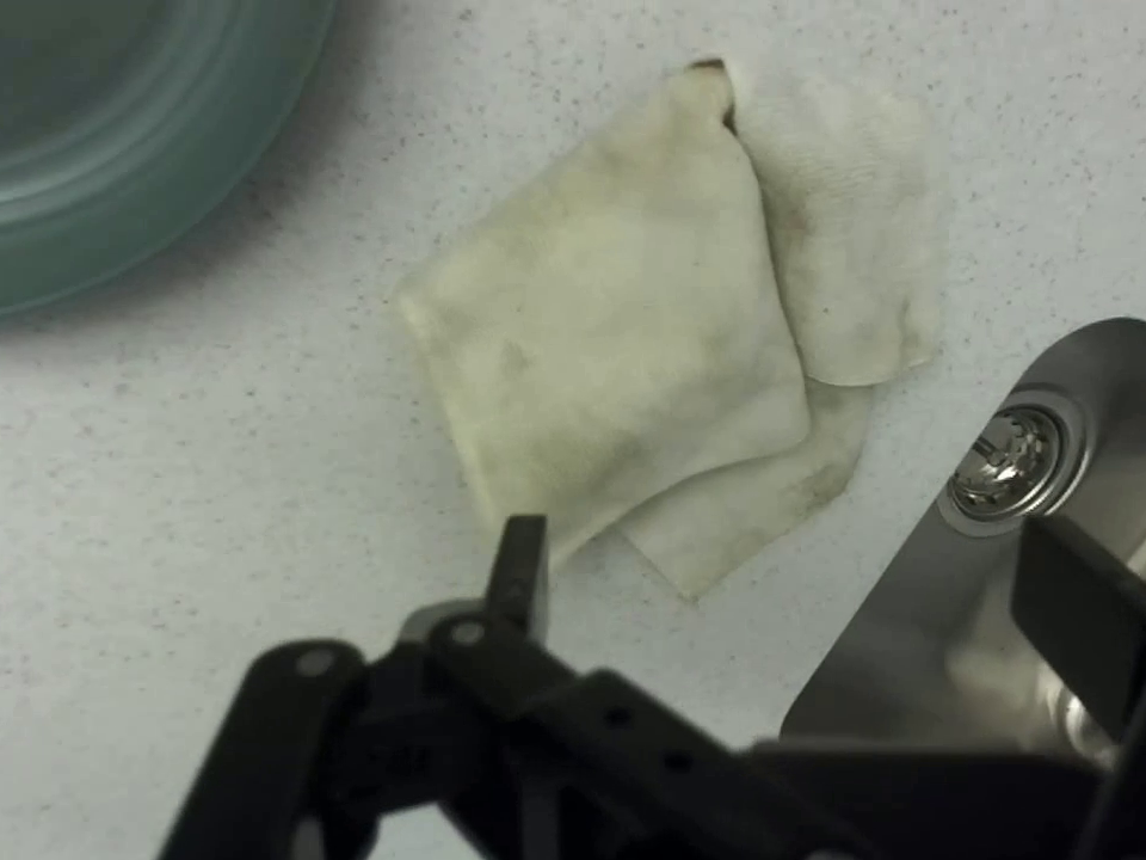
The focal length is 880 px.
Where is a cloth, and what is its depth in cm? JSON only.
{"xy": [708, 260], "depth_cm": 26.8}
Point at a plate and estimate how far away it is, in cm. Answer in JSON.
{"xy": [61, 123], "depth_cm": 24.0}
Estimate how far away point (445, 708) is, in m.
0.11
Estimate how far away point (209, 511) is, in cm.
30.8
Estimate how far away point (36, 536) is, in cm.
30.0
